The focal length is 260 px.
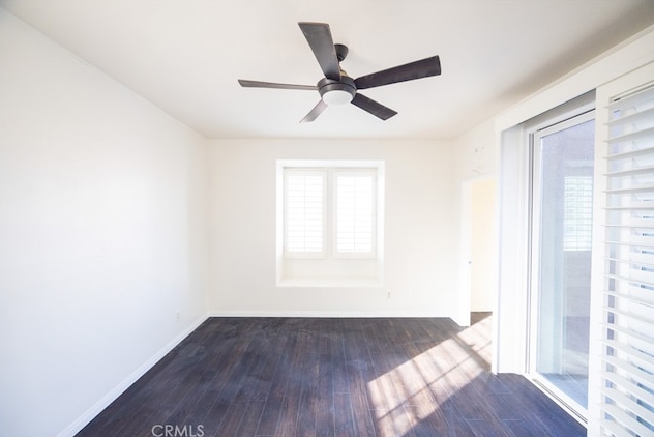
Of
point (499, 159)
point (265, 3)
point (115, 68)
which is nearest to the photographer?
point (265, 3)

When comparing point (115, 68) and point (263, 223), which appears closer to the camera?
point (115, 68)

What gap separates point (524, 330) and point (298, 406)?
2133 mm

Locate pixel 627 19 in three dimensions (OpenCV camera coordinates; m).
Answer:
(1.64, -1.09, 1.39)

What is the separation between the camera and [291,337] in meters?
3.19

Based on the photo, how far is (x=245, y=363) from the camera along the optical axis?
8.58 ft

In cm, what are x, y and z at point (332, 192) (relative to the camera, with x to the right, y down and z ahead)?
(10, -43, 422)

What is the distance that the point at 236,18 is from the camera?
4.60ft

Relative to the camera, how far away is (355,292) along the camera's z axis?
380 cm

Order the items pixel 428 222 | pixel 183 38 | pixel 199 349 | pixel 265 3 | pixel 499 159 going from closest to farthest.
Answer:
1. pixel 265 3
2. pixel 183 38
3. pixel 499 159
4. pixel 199 349
5. pixel 428 222

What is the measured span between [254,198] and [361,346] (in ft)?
8.07

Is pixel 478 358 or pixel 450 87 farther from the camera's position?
pixel 478 358

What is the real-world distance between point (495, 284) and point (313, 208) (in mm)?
2686

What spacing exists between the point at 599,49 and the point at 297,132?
2758 mm

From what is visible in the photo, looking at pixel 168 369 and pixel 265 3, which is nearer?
pixel 265 3

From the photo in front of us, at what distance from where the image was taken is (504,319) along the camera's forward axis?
7.83 feet

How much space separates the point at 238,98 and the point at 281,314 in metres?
2.90

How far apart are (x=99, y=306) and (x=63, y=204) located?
79cm

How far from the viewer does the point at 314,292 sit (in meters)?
3.82

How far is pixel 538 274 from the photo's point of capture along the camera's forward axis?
2.31 metres

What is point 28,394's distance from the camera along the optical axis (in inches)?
58.5

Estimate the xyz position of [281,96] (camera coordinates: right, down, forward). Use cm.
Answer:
(-40, -110, 232)

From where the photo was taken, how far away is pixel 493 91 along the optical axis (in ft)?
7.27
